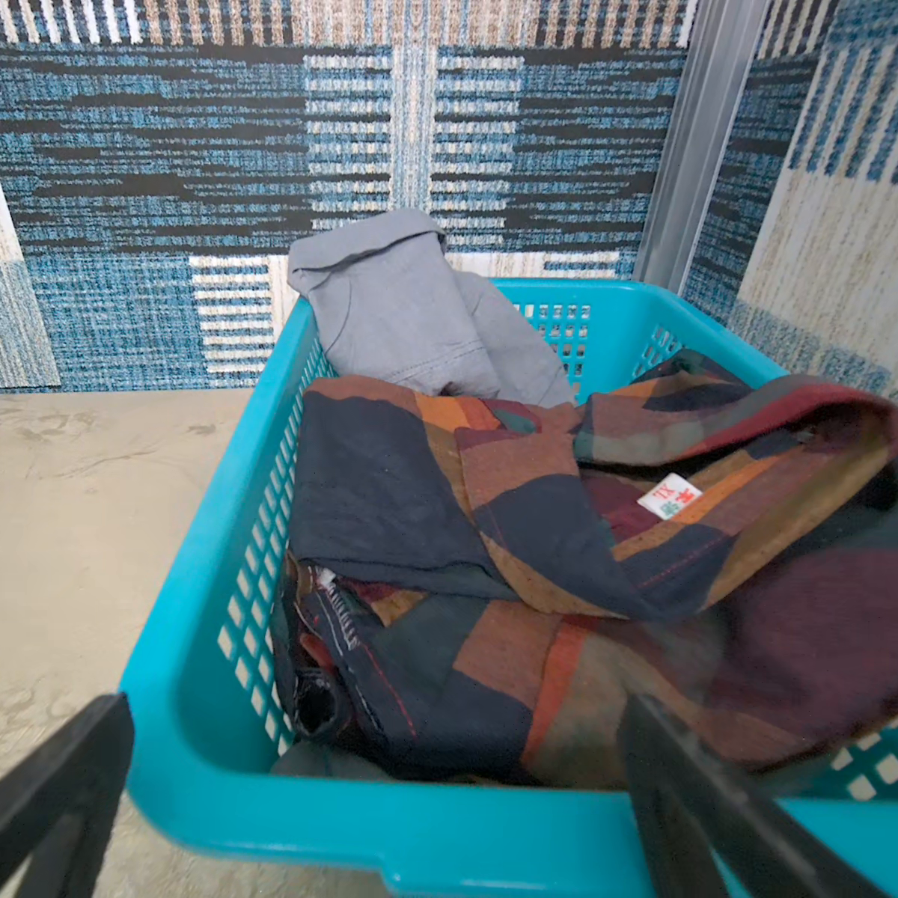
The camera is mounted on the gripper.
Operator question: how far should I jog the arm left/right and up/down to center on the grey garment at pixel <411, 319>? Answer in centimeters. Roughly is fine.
For a straight-on approach to the grey garment at pixel <411, 319>, shift the end effector 3 cm to the right and 0 cm up.
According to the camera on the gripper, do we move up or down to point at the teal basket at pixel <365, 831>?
To aim directly at the teal basket at pixel <365, 831>, the end effector must shift, in its own camera frame, down.
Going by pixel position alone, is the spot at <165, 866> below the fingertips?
Yes.
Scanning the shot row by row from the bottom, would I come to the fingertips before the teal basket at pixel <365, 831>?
No.
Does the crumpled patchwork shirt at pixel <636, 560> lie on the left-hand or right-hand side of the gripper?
To grasp the crumpled patchwork shirt at pixel <636, 560>, the jaws have to slide right.
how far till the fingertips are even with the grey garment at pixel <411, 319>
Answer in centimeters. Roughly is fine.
Along the tool axis, the grey garment at pixel <411, 319> sits beyond the tool tip by 28 cm.
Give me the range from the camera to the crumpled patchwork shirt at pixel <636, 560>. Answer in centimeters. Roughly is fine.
Relative to the camera, the crumpled patchwork shirt at pixel <636, 560> sits at a depth of 18 cm.
